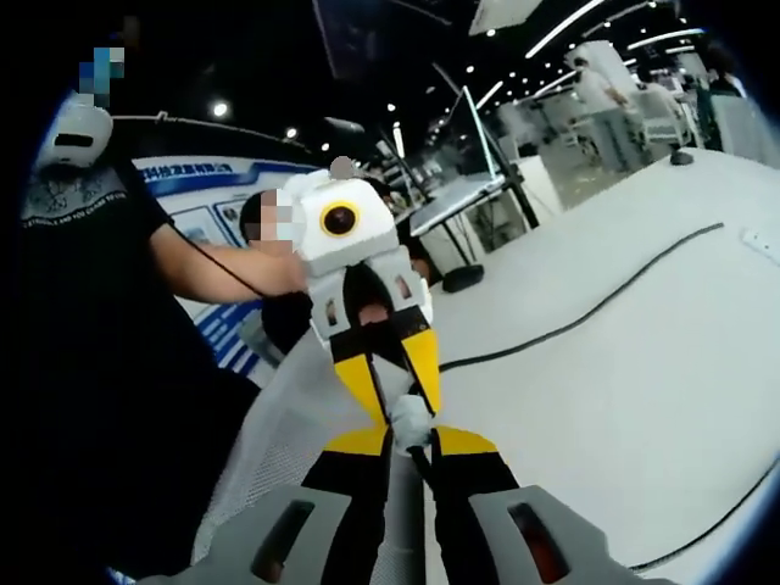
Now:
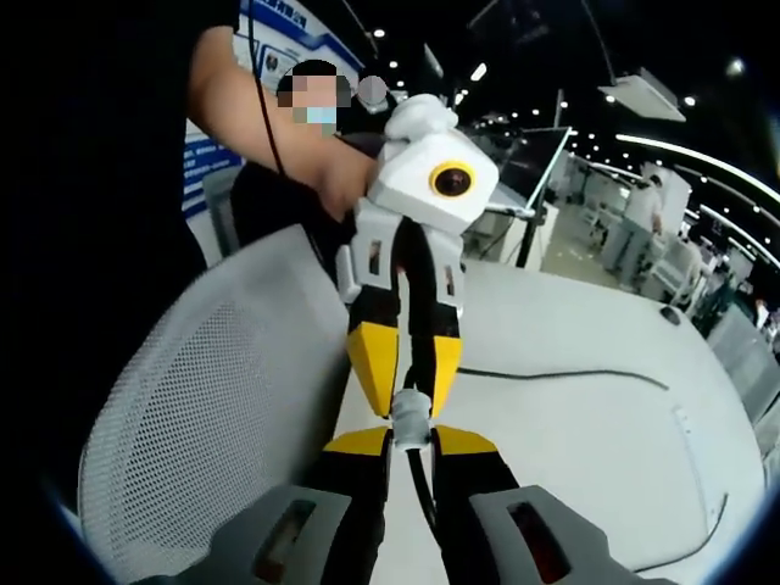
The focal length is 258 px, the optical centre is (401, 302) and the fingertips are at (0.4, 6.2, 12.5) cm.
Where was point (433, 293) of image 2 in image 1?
[391, 306]
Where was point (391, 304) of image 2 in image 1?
[356, 337]
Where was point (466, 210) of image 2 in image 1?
[374, 228]
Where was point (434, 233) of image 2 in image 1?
[374, 260]
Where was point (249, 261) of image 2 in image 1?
[290, 371]
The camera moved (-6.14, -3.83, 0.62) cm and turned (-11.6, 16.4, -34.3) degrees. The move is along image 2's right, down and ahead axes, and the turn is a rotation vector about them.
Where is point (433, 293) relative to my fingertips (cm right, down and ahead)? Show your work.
In image 1: (391, 306)
Lens distortion: small
Without the rotation = (391, 306) rotated by (11.6, -16.4, 34.3) degrees = (333, 225)
Parallax in x = 333 - 433 = -100 px
Pixels from centre = 333 - 401 = -68 px
Depth = (focal length * move right - pixels from centre * move ahead) / parallax = (258 * (-6.14) - (-68) * 0.62) / (-100) = (-1584.12 - (-42.16)) / (-100) = -1541.96 / (-100) = 15.4 cm
Right of the camera = (x - centre x) * depth / focal length = (433 - 401) * 15.4 / 258 = 1.9 cm
Down from the camera = (y - centre y) * depth / focal length = (293 - 302) * 15.4 / 258 = -0.5 cm
Offset = (right, down, depth) - fingertips = (1.9, -0.5, 15.4) - (0.4, 6.2, 12.5) = (1.5, -6.7, 2.9) cm
Would the fingertips close on that exact spot? no
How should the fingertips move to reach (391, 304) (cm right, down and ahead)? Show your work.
In image 1: (356, 337)
Lens distortion: small
Without the rotation = (356, 337) rotated by (11.6, -16.4, 34.3) degrees = (280, 230)
Parallax in x = 280 - 391 = -111 px
Pixels from centre = 280 - 401 = -121 px
Depth = (focal length * move right - pixels from centre * move ahead) / parallax = (258 * (-6.14) - (-121) * 0.62) / (-111) = (-1584.12 - (-75.02)) / (-111) = -1509.1 / (-111) = 13.6 cm
Right of the camera = (x - centre x) * depth / focal length = (391 - 401) * 13.6 / 258 = -0.5 cm
Down from the camera = (y - centre y) * depth / focal length = (304 - 302) * 13.6 / 258 = 0.1 cm
Offset = (right, down, depth) - fingertips = (-0.5, 0.1, 13.6) - (0.4, 6.2, 12.5) = (-0.9, -6.1, 1.1) cm
Would the fingertips close on that exact spot? no
